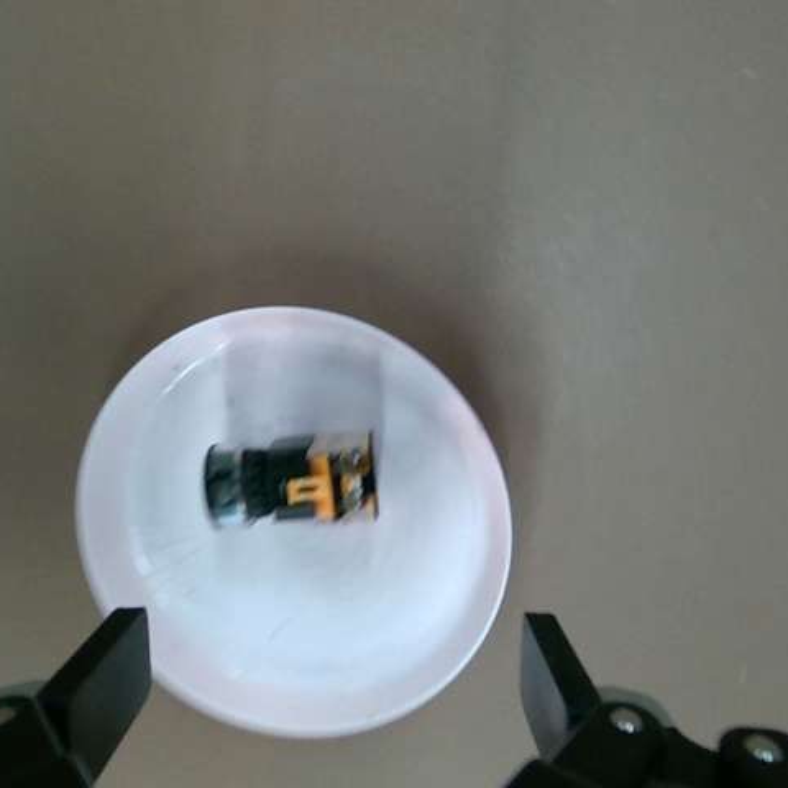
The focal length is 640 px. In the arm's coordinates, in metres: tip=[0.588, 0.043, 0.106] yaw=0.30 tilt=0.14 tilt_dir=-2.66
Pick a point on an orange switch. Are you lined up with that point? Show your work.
Orange switch: pixel (293, 480)
Spot straight below the gripper: (389, 500)
Gap right in the picture: about -0.033 m
Gap up in the picture: about 0.018 m
Picture right, in the arm's axes = (cos(yaw), sin(yaw)) = (cos(0.30), sin(0.30)) = (0.955, 0.296)
Picture up, in the arm's axes = (-sin(yaw), cos(yaw)) = (-0.296, 0.955)
Move = gap right * picture right + gap up * picture up = -0.033 * (0.955, 0.296) + 0.018 * (-0.296, 0.955) = (-0.037, 0.007) m
New position = tip + move = (0.588, 0.043) + (-0.037, 0.007) = (0.551, 0.050) m
Length of the move = sqrt((-0.037)^2 + 0.007^2) = 0.038 m
Lined up (within 0.02 m)? 0.038 >= 0.02, so no
